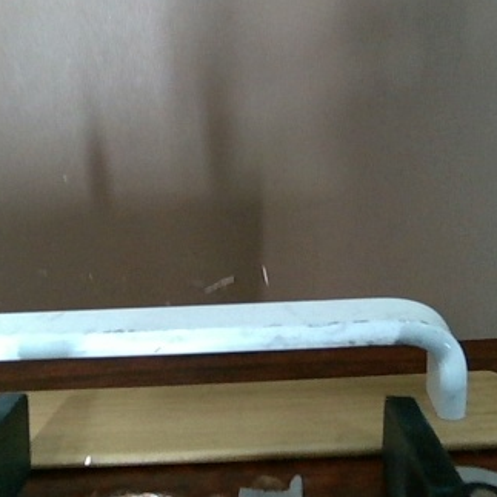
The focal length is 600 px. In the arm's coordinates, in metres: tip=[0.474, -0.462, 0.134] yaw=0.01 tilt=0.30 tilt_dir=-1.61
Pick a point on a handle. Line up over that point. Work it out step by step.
Handle: at (148, 334)
Spot straight below the gripper: (225, 200)
Error right in the image ≈ -0.014 m
Error up in the image ≈ 0.024 m, ignoring height (the point only appears below the landing spot because of the viewpoint)
Image right, in the arm's axes = (cos(yaw), sin(yaw)) = (cos(0.01), sin(0.01)) = (1.000, 0.010)
Image up, in the arm's axes = (-sin(yaw), cos(yaw)) = (-0.010, 1.000)
Move = error right × image right + error up × image up = -0.014 × (1.000, 0.010) + 0.024 × (-0.010, 1.000) = (-0.014, 0.024) m
Target = tip + move = (0.474, -0.462) + (-0.014, 0.024) = (0.460, -0.438) m
Length of the move = √((-0.014)² + 0.024²) = 0.028 m
Lined up before the move (within 0.02 m)? 0.028 ≥ 0.02, so no
